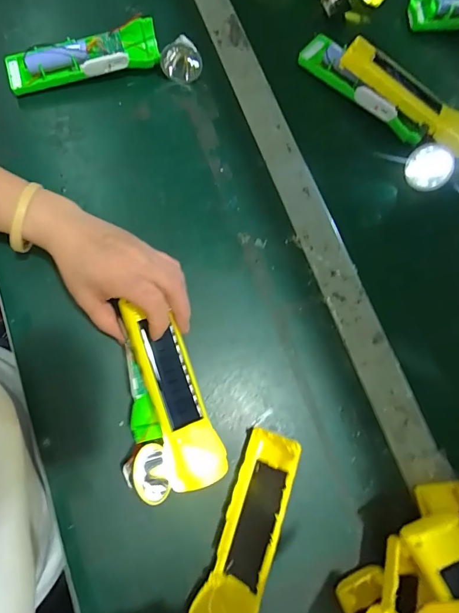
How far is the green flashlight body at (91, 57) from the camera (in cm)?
41.4
